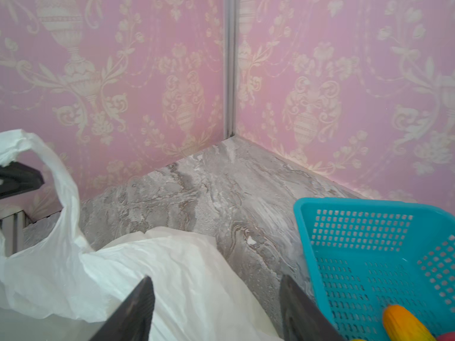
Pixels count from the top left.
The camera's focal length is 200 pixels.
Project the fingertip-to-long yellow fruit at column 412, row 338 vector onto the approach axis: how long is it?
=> 7.5 cm.
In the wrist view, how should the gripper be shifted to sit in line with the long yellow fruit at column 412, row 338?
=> Right: 25.7 cm, down: 20.8 cm.
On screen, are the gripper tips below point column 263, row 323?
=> No.
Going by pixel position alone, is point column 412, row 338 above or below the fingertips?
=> Below.
